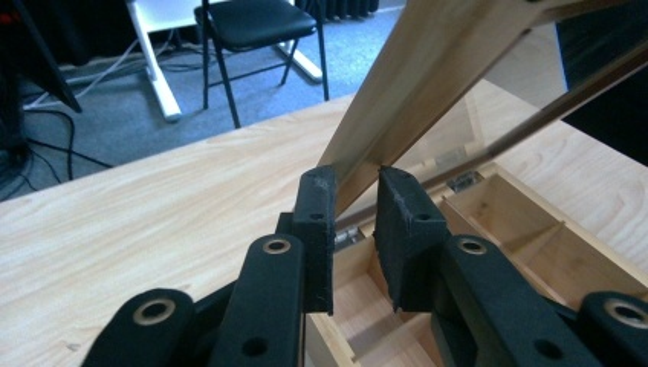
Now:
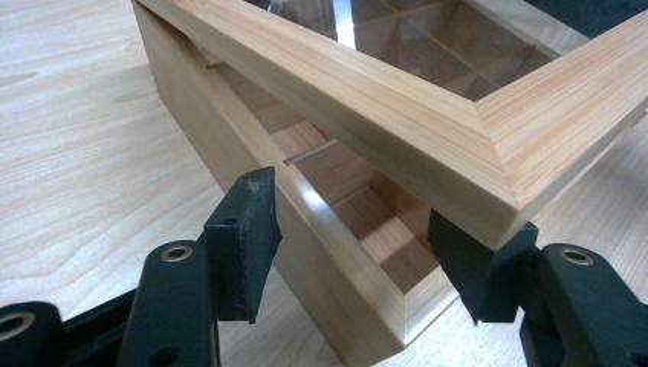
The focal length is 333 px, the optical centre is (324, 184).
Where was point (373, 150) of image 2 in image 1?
moved
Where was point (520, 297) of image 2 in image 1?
on the gripper
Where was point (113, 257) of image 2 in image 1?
out of view
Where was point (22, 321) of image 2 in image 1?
on the gripper
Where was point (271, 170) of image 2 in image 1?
on the gripper
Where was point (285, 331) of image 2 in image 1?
out of view
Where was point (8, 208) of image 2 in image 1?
out of view
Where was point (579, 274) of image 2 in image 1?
on the gripper
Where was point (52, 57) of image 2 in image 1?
[200, 264]
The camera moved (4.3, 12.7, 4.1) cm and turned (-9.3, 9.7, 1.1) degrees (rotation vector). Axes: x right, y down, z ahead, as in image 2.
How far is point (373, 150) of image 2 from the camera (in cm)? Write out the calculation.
In image 1: it moved, so can't triangulate
Depth ~ 7.8 cm
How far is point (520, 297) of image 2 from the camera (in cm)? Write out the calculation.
In image 1: it moves with the camera, so can't triangulate
Depth ~ 7.2 cm
